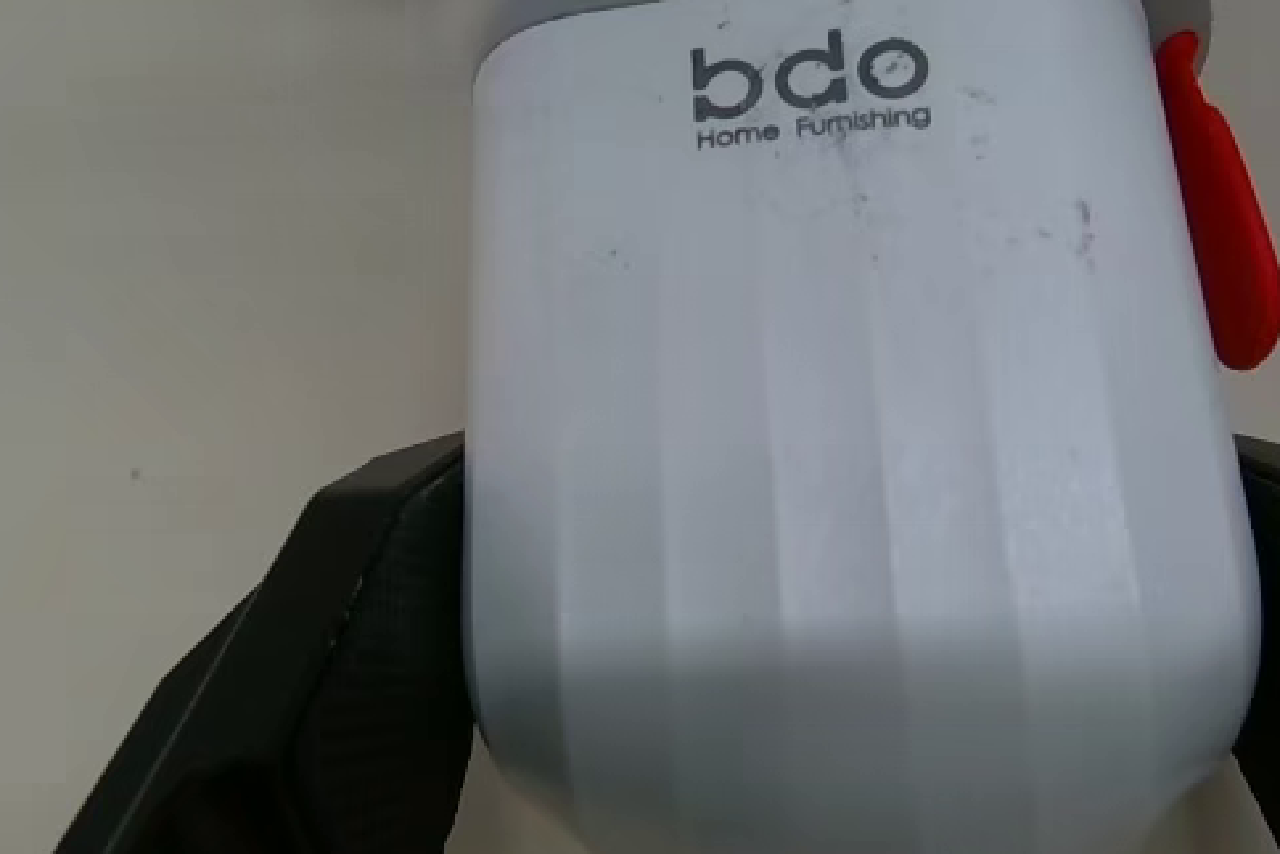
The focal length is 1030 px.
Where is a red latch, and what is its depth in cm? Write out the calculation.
Location: (1239, 268)
Endpoints: (1189, 31), (1259, 362)
Size in the image = sqrt((1259 - 1189)^2 + (362 - 31)^2) = 338 px
True size: about 3.2 cm
Distance from the camera = focal length * true size / size in the image = 1030 * 3.2 / 338 = 9.8 cm
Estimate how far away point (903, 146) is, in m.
0.079
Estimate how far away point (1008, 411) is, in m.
0.071
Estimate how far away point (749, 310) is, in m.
0.076
